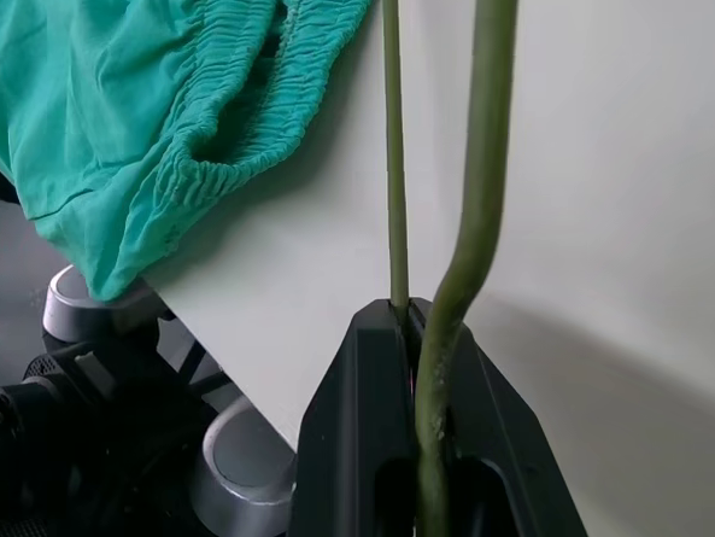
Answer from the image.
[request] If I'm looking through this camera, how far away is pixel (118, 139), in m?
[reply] 0.162 m
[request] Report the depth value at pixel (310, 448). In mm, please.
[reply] 60 mm
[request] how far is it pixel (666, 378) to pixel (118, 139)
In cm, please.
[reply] 17.3 cm
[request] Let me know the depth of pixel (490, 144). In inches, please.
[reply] 2.0 in
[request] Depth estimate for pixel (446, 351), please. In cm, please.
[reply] 6.5 cm
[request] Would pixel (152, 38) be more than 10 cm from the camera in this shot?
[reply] Yes
